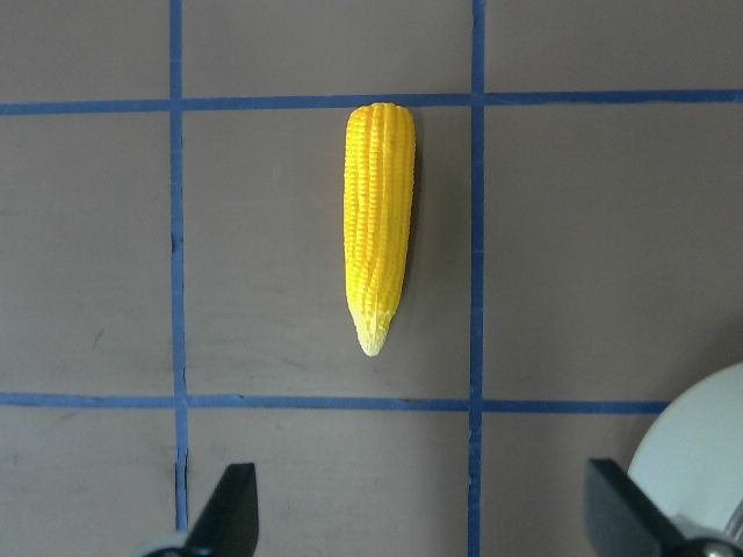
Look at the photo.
How big is the corn along its longest side, in m? Format: JSON
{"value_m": 0.186}

I'm curious how wide the corn is. [m] Format: JSON
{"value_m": 0.048}

What's the z-distance of the corn from the camera, in m? Format: JSON
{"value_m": 0.385}

